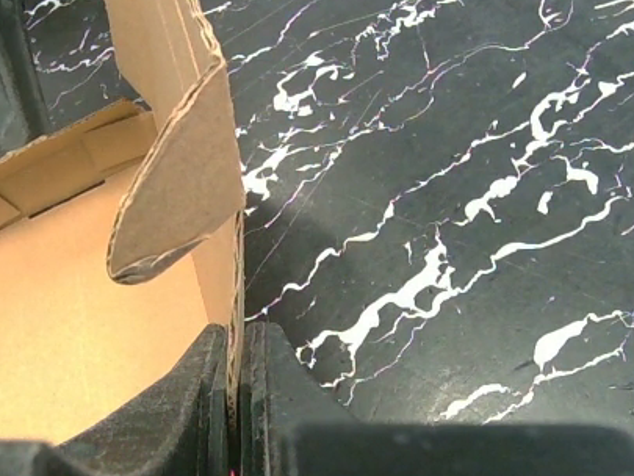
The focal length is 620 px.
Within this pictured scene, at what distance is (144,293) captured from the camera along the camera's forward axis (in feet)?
0.932

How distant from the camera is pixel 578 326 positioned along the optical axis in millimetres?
254

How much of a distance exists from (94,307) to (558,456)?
279mm

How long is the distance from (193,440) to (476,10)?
311 mm

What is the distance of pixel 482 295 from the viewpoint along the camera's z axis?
26.7 cm

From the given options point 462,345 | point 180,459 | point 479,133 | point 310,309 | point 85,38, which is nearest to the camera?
point 180,459

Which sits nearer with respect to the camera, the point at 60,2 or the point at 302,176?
the point at 302,176

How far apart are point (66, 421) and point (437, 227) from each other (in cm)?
18.7

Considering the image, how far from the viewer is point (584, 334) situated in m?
0.252

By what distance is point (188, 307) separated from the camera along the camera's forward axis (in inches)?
10.91

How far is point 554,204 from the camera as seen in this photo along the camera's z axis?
27.9cm

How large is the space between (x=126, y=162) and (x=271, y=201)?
0.083 meters

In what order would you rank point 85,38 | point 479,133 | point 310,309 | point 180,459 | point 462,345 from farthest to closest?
point 85,38
point 479,133
point 310,309
point 462,345
point 180,459

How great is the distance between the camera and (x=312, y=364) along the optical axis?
0.880ft

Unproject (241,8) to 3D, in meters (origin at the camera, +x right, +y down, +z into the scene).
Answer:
(-0.046, -0.139, 0.377)

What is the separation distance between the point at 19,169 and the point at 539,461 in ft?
1.064

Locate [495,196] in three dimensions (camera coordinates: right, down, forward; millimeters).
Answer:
(81, -19, 287)

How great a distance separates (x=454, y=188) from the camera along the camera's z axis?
0.293 meters

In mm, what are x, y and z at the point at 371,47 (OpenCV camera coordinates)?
(29, -103, 341)

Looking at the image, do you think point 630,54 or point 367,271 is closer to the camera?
point 367,271

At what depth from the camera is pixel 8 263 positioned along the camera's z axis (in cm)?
31.2

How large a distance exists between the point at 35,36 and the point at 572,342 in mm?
376
